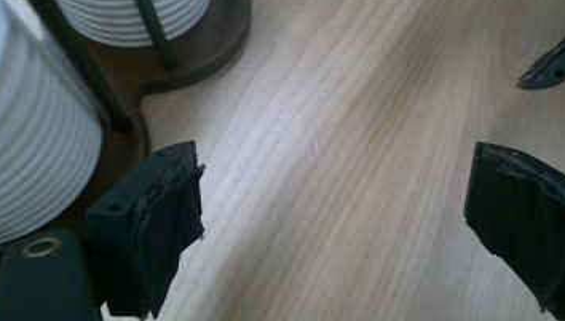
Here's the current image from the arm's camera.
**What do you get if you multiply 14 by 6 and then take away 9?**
It comes to 75

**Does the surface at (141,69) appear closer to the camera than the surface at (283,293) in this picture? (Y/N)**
N

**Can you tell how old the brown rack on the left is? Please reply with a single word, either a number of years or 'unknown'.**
Unknown

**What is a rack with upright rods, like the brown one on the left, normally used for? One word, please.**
Storage

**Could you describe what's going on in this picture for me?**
The view looks down at a light wood-grain surface, with dark gripper fingers reaching in from the sides. On the left, stacks of white ridged items stand in a dark brown rack with upright rods. The middle of the surface looks clear.

